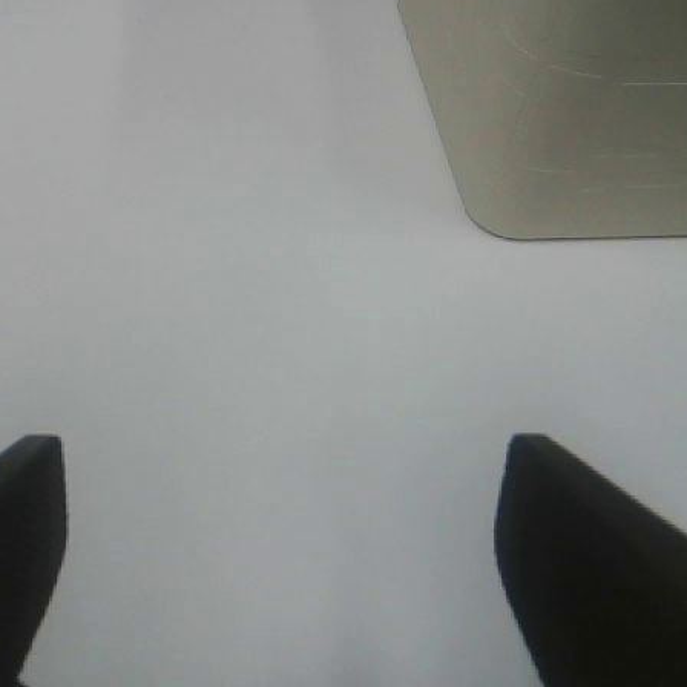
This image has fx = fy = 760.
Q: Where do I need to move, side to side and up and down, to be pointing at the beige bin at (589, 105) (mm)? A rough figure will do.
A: right 162 millimetres / up 21 millimetres
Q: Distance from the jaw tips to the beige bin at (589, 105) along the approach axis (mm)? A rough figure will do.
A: 295 millimetres
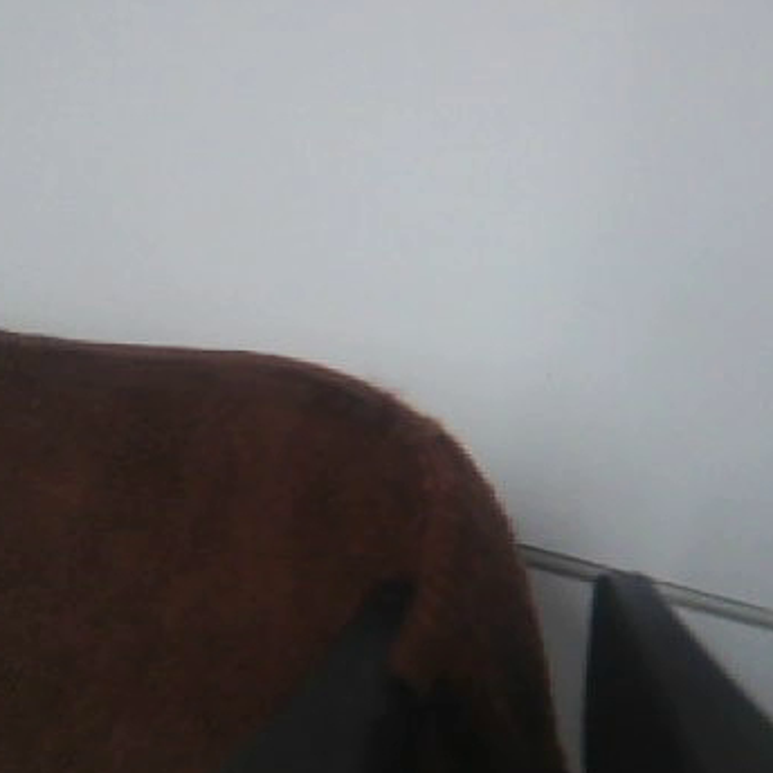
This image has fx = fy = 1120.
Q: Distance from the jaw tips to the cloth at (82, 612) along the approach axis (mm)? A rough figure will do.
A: 69 millimetres
